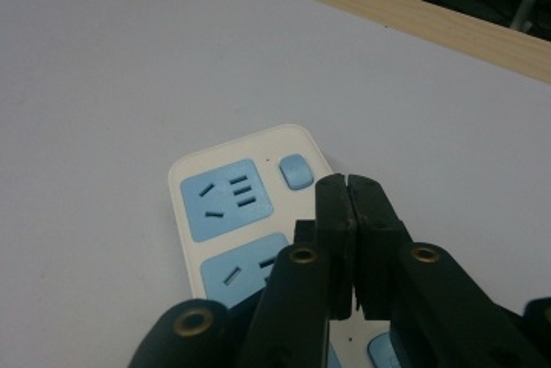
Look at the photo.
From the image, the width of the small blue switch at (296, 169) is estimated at 1.2 centimetres.
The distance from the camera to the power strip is 14.6 centimetres.
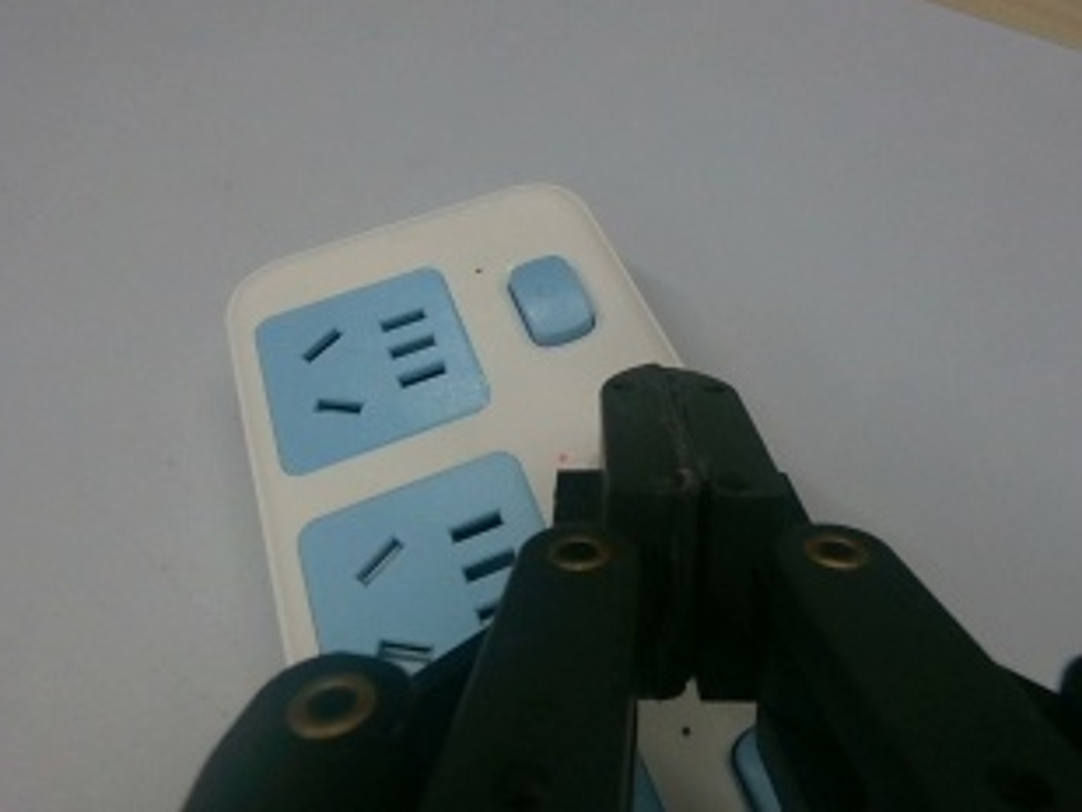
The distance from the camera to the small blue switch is 13.2 centimetres.
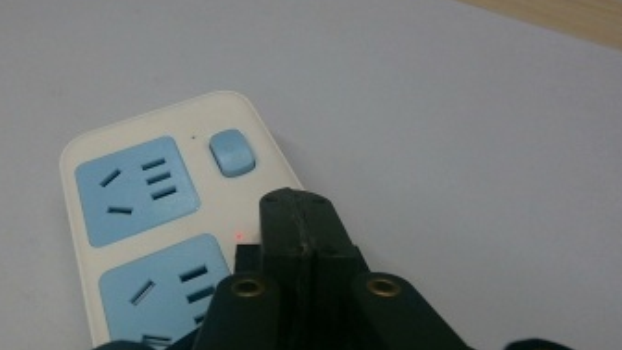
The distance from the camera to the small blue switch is 13.0 centimetres.
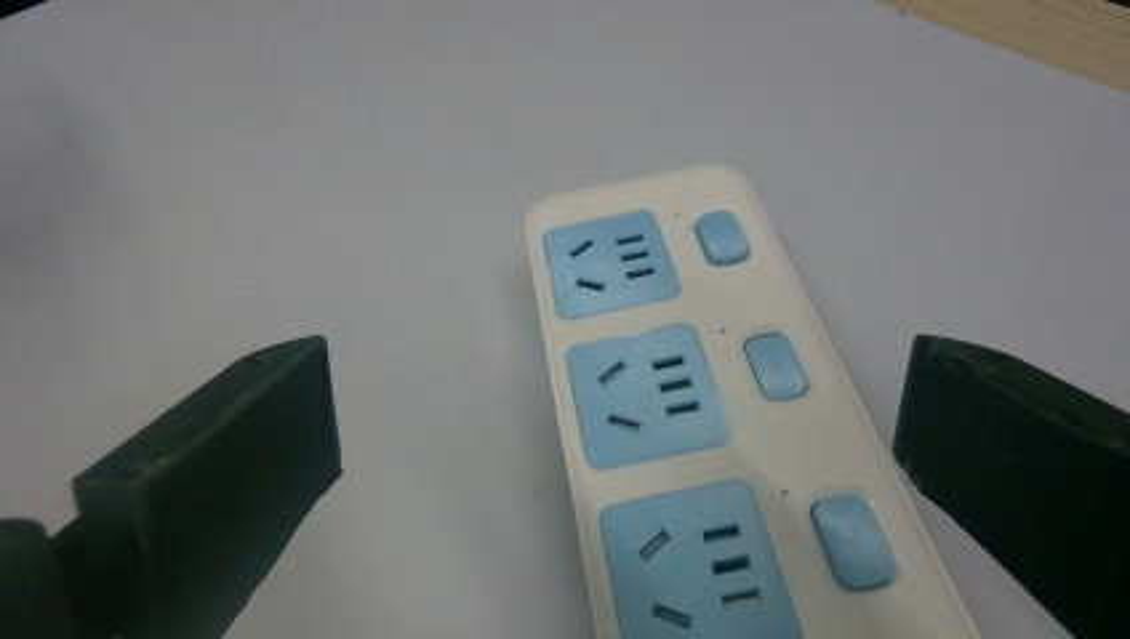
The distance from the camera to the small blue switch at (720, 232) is 16.2 centimetres.
